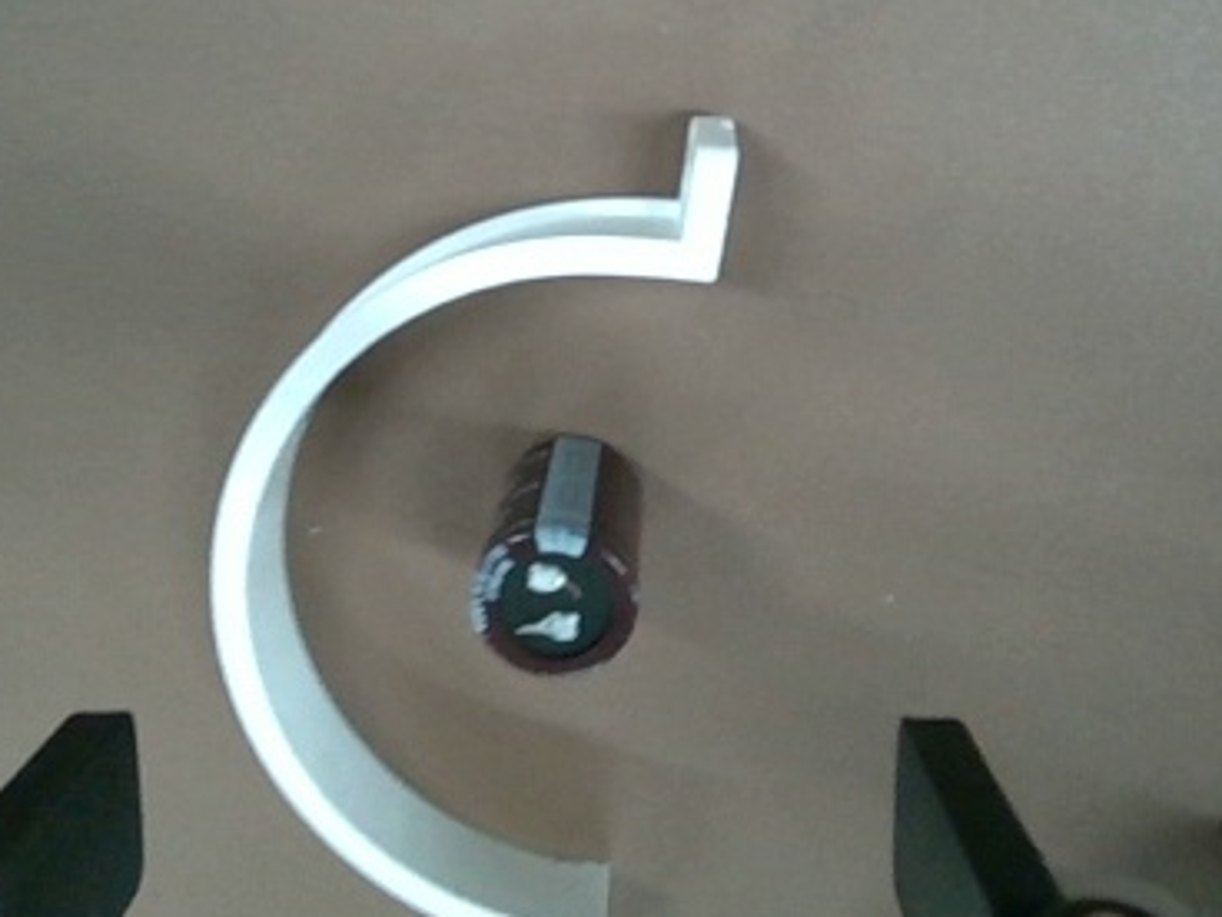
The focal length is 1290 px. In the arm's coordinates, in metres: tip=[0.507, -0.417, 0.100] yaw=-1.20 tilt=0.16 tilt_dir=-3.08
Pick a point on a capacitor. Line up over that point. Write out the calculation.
Capacitor: pixel (556, 596)
Going straight down, the gripper lands at: (556, 576)
Offset right in the image ≈ -0.001 m
Offset up in the image ≈ -0.004 m
Image right, in the arm's axes = (cos(yaw), sin(yaw)) = (cos(-1.20), sin(-1.20)) = (0.362, -0.932)
Image up, in the arm's axes = (-sin(yaw), cos(yaw)) = (0.932, 0.362)
Move = offset right · image right + offset up · image up = -0.001 · (0.362, -0.932) + (-0.004) · (0.932, 0.362) = (-0.004, -0.001) m
Goal = tip + move = (0.507, -0.417) + (-0.004, -0.001) = (0.503, -0.418) m
Length of the move = √((-0.004)² + (-0.001)²) = 0.004 m
Already lined up (within 0.02 m)? 0.004 < 0.02, so yes
